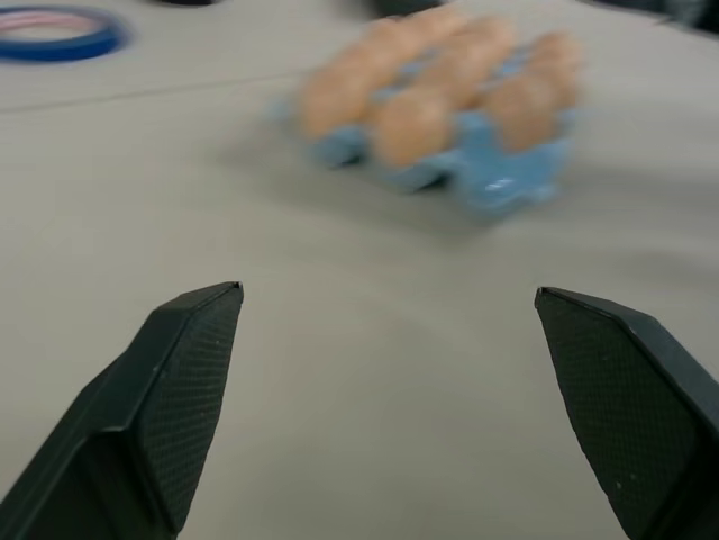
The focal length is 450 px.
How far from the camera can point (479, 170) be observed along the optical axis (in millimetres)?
212

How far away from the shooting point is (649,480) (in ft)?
0.210

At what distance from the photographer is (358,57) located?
245 millimetres

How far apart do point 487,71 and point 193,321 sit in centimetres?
27.1

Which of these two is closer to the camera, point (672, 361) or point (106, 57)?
point (672, 361)

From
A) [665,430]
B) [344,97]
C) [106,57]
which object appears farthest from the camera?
[106,57]

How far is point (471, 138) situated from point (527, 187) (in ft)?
0.121

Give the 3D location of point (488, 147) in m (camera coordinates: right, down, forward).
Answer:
(0.065, -0.062, 0.223)

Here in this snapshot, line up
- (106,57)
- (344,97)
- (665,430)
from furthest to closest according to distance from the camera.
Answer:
1. (106,57)
2. (344,97)
3. (665,430)

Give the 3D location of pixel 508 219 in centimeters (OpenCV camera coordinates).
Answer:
(7.7, -2.6, 22.7)

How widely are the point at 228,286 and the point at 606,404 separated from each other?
0.076 m

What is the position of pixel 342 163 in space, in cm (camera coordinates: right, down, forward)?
(-0.9, -6.1, 25.3)

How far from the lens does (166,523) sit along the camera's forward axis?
65 millimetres

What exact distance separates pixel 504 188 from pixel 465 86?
81 mm

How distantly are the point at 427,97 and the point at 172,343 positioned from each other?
7.83 inches

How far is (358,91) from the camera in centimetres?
22.2

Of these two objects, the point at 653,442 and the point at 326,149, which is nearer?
the point at 653,442

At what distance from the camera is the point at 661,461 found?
62mm

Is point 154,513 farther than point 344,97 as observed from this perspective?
No

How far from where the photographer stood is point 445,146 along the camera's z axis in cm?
22.0

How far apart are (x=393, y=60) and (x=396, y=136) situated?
74mm

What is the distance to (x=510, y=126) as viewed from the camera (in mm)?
232

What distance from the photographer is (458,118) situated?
9.03 inches
